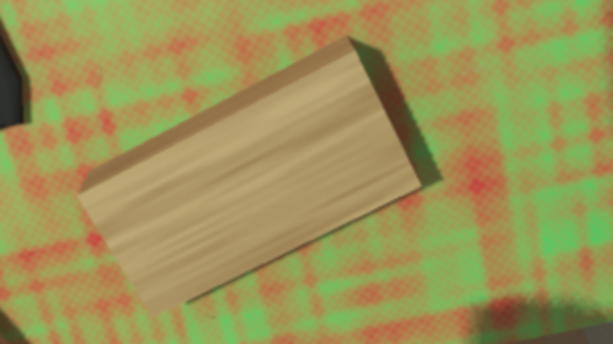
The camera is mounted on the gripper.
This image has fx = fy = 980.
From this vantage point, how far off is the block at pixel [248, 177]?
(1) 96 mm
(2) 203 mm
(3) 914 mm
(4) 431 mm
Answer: (2) 203 mm
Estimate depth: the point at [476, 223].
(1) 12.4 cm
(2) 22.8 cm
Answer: (2) 22.8 cm
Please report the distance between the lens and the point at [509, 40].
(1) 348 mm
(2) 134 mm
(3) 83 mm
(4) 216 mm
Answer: (4) 216 mm
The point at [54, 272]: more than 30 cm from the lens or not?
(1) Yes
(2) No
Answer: (2) No
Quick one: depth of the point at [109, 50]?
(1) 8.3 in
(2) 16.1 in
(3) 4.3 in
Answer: (1) 8.3 in
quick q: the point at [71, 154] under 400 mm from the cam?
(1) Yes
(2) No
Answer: (1) Yes
